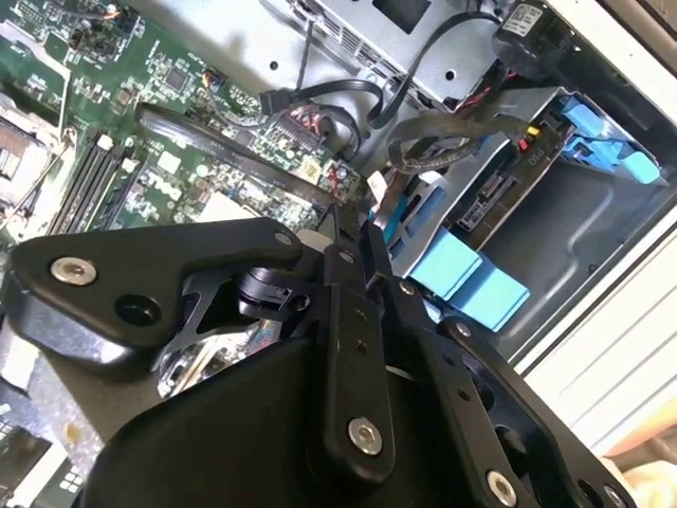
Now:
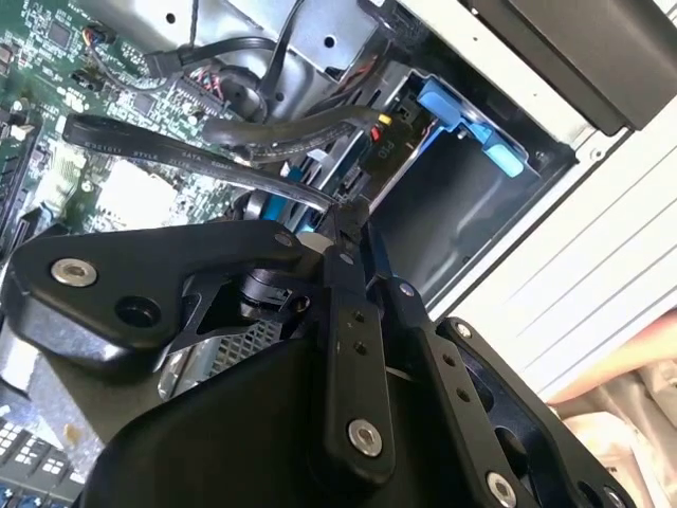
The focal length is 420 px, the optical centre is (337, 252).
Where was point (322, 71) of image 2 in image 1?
[439, 101]
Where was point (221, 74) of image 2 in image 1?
[321, 112]
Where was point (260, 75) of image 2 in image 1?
[353, 115]
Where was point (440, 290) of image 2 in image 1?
[566, 300]
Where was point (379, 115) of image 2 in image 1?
[528, 127]
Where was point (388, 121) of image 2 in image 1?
[537, 132]
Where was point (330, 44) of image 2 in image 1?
[450, 77]
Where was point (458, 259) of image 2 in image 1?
[581, 269]
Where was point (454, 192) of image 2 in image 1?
[554, 213]
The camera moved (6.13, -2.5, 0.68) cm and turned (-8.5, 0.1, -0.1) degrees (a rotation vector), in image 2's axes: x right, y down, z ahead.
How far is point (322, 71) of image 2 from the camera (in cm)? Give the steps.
Same point in image 1: (439, 101)
Lens distortion: small
Without the rotation = (439, 101) rotated by (8.5, -0.1, 0.1) degrees = (446, 26)
Disparity in x = 446 - 322 = 124 px
Pixels from centre = 446 - 337 = 109 px
Depth = (focal length * move right - pixels from centre * move ahead) / disparity = (420 * 6.13 - 109 * 0.68) / 124 = (2574.6 - 74.12) / 124 = 2500.48 / 124 = 20.2 cm
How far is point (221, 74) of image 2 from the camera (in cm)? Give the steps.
Same point in image 1: (321, 112)
Lens distortion: small
Without the rotation = (321, 112) rotated by (8.5, -0.1, 0.1) degrees = (320, 39)
Disparity in x = 320 - 221 = 99 px
Pixels from centre = 320 - 337 = -17 px
Depth = (focal length * move right - pixels from centre * move ahead) / disparity = (420 * 6.13 - (-17) * 0.68) / 99 = (2574.6 - (-11.56)) / 99 = 2586.16 / 99 = 26.1 cm
